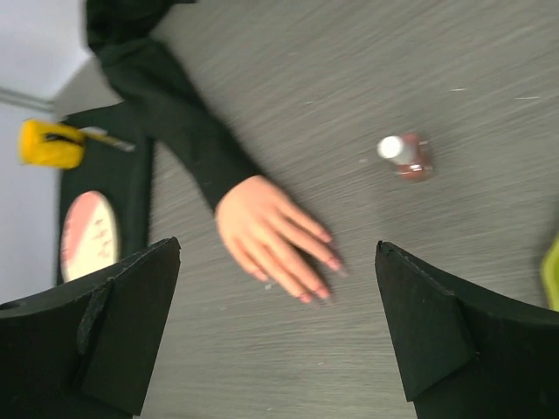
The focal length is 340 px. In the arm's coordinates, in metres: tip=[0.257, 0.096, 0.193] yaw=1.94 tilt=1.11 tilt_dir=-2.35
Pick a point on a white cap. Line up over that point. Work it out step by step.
White cap: at (390, 146)
Going straight down, the gripper lands at: (412, 245)
Gap right in the image ≈ 0.010 m, ignoring height (the point only appears left of the landing spot because of the viewpoint)
Gap up in the image ≈ 0.069 m
Image right, in the arm's axes = (cos(yaw), sin(yaw)) = (cos(1.94), sin(1.94)) = (-0.361, 0.933)
Image up, in the arm's axes = (-sin(yaw), cos(yaw)) = (-0.933, -0.361)
Move = gap right · image right + gap up · image up = 0.010 · (-0.361, 0.933) + 0.069 · (-0.933, -0.361) = (-0.068, -0.016) m
Target = tip + move = (0.257, 0.096) + (-0.068, -0.016) = (0.189, 0.080) m
Length of the move = √((-0.068)² + (-0.016)²) = 0.070 m
Already lined up (within 0.02 m)? 0.070 ≥ 0.02, so no
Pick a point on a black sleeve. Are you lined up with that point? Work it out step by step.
Black sleeve: at (142, 72)
Going straight down, the gripper lands at: (412, 245)
Gap right in the image ≈ -0.338 m
Gap up in the image ≈ 0.234 m
Image right, in the arm's axes = (cos(yaw), sin(yaw)) = (cos(1.94), sin(1.94)) = (-0.361, 0.933)
Image up, in the arm's axes = (-sin(yaw), cos(yaw)) = (-0.933, -0.361)
Move = gap right · image right + gap up · image up = -0.338 · (-0.361, 0.933) + 0.234 · (-0.933, -0.361) = (-0.096, -0.400) m
Target = tip + move = (0.257, 0.096) + (-0.096, -0.400) = (0.161, -0.304) m
Length of the move = √((-0.096)² + (-0.400)²) = 0.411 m
Lined up (within 0.02 m)? 0.411 ≥ 0.02, so no
